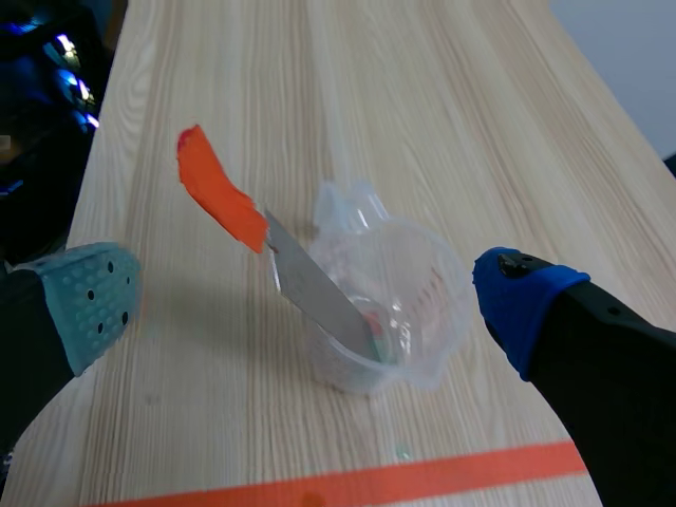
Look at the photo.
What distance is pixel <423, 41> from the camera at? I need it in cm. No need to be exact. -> about 53 cm
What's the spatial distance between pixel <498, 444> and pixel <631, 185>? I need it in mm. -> about 334 mm
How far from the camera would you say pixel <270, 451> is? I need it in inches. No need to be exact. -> about 10 in
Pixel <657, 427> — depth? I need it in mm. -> about 64 mm
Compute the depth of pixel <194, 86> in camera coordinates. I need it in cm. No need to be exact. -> about 41 cm
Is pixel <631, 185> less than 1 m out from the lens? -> yes
